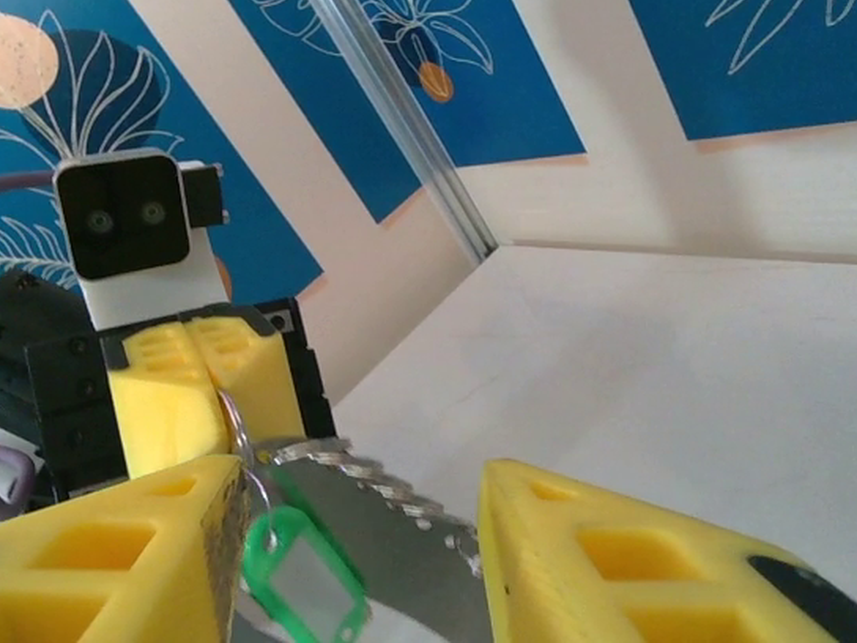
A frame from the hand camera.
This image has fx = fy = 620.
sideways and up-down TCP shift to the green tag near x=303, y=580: 14 millimeters to the left, 64 millimeters down.
